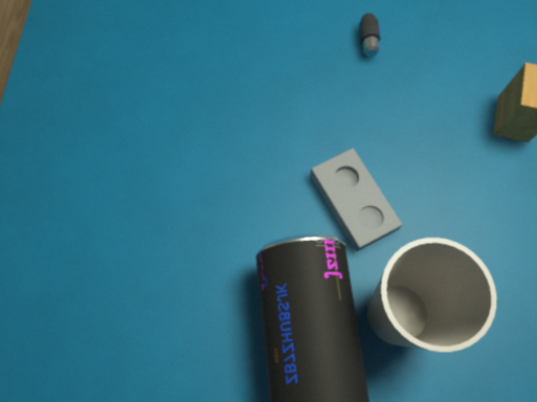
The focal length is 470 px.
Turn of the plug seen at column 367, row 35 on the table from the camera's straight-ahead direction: 3°
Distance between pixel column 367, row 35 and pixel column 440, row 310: 252 millimeters
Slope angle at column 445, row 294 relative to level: 83°
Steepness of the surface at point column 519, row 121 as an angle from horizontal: 90°
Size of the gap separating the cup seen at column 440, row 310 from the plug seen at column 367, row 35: 207 millimeters
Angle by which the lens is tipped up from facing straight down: 22°
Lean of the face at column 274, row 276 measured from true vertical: 48°
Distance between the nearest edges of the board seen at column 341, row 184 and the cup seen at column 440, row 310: 32 millimeters
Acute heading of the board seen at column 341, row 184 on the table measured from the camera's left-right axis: 62°
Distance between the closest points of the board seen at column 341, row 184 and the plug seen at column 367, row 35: 98 millimeters
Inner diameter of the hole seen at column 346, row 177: 20 millimeters
